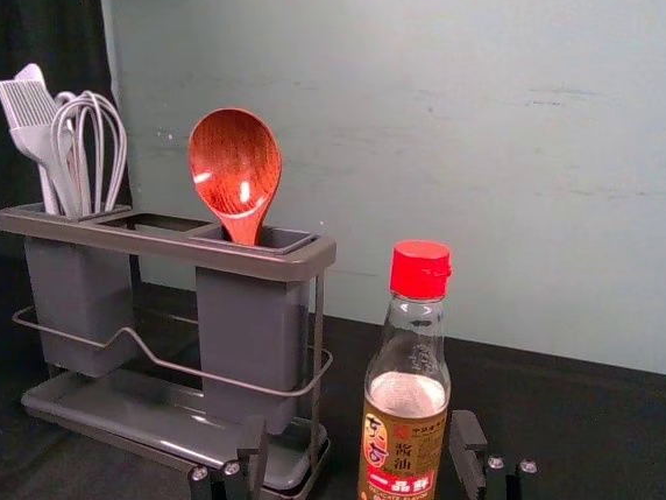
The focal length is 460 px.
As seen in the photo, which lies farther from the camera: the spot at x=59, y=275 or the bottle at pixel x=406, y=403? Looks like the spot at x=59, y=275.
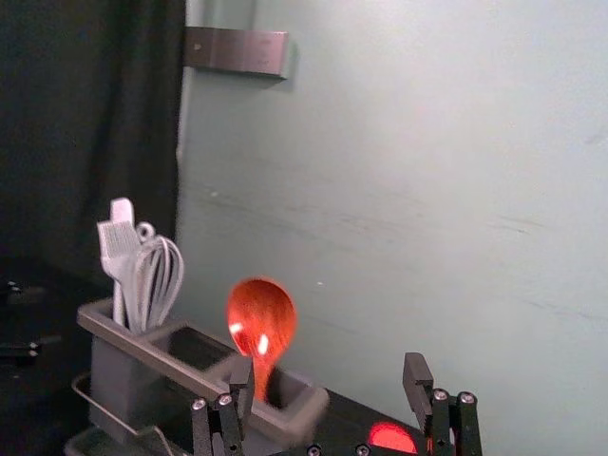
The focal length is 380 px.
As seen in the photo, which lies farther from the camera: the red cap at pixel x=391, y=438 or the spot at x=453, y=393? Looks like the spot at x=453, y=393.
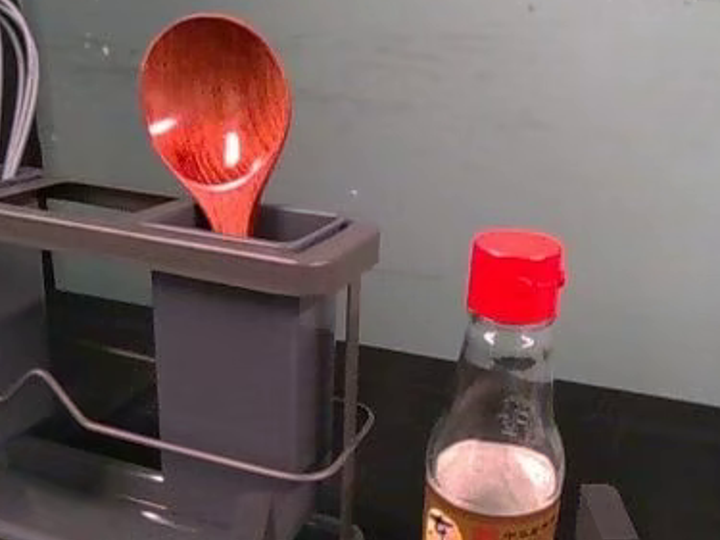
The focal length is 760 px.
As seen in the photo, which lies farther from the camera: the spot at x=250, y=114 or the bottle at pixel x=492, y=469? Looks like the spot at x=250, y=114.
